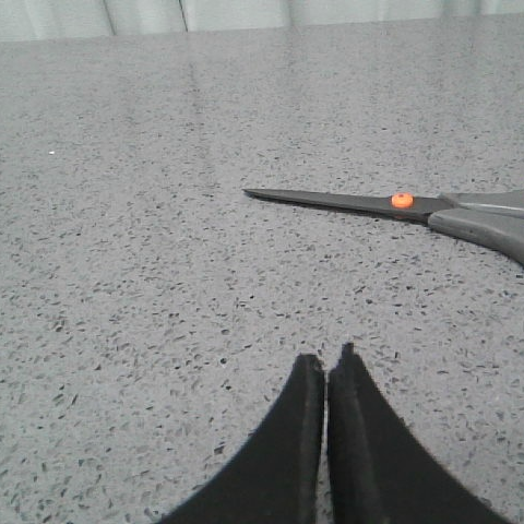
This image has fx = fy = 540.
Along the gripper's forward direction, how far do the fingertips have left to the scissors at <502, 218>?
4.7 inches
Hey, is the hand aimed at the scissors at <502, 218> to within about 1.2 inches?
no
